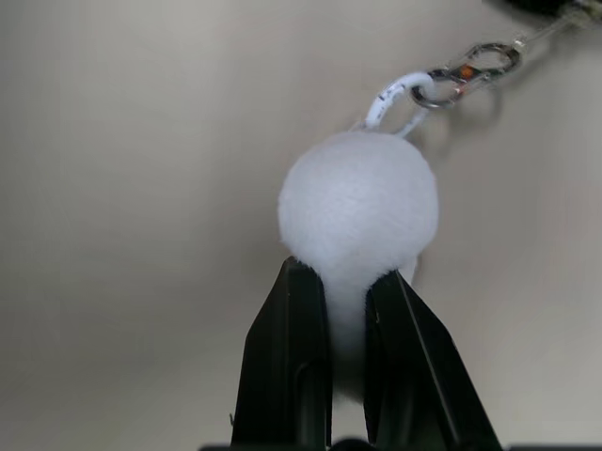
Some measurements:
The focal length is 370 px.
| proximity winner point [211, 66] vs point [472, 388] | point [472, 388] |
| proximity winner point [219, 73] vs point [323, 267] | point [323, 267] |
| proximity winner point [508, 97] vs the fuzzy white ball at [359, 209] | fuzzy white ball at [359, 209] |
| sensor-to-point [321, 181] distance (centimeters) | 8 |
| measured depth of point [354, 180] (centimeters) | 7 |
